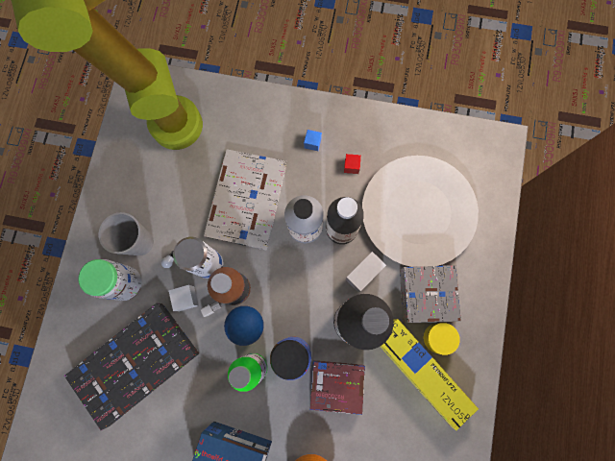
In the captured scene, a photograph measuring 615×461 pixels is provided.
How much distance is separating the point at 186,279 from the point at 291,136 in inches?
12.95

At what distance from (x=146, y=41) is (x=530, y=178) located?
157.7cm

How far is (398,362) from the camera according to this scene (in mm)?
772

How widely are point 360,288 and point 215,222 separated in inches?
11.31

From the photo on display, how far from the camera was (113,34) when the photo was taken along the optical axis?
0.611 meters

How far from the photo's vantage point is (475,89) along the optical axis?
1.807 metres

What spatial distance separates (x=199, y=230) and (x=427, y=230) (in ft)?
1.364

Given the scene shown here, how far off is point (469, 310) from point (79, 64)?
176.9 centimetres

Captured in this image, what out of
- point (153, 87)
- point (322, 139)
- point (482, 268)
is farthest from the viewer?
point (322, 139)

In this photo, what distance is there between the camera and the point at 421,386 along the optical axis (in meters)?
0.764

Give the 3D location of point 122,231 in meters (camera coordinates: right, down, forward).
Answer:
(-0.328, 0.003, 0.833)

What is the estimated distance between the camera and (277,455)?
78.6 cm

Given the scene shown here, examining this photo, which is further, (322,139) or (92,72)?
(92,72)

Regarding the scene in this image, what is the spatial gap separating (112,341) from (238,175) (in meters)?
0.361

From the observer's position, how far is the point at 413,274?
79.5 centimetres

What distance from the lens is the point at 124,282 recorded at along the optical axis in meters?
0.768

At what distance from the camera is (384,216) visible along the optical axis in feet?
2.813

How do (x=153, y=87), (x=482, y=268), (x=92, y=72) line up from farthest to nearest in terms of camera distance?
(x=92, y=72)
(x=482, y=268)
(x=153, y=87)

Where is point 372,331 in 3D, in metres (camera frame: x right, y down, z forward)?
(0.073, 0.114, 0.529)

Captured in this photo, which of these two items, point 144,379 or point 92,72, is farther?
point 92,72

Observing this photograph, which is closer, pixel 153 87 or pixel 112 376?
pixel 153 87

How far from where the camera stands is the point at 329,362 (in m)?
0.795

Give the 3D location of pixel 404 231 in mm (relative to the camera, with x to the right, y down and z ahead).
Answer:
(175, 3, 852)
